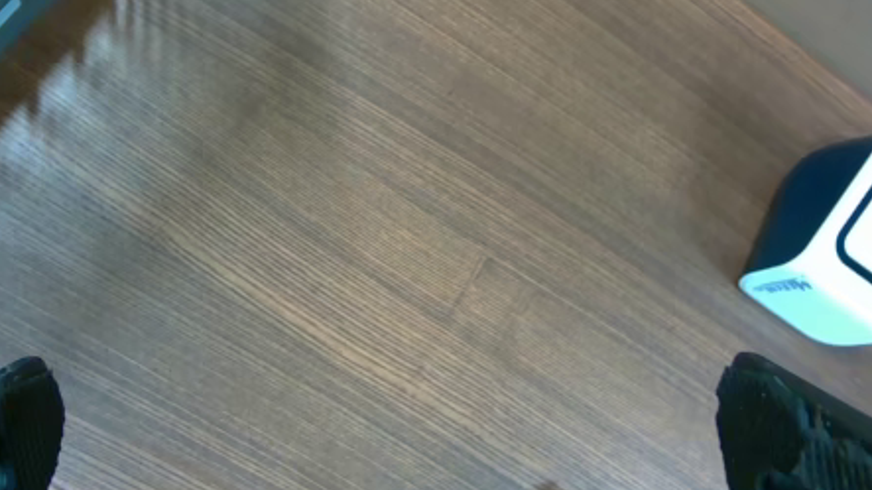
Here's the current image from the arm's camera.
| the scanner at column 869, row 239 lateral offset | 29 cm to the right |
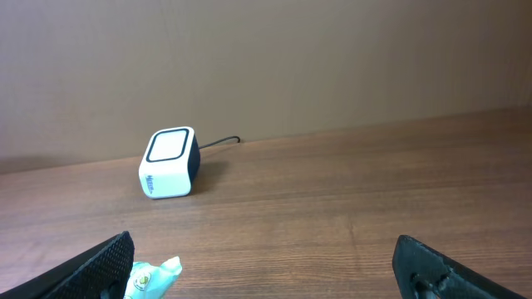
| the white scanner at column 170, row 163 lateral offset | 16 cm to the left |
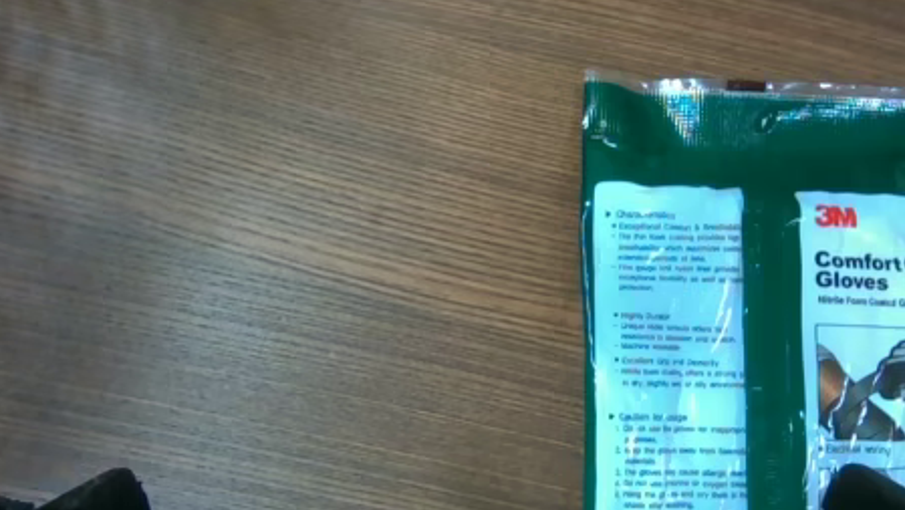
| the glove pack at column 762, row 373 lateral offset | 9 cm to the right |
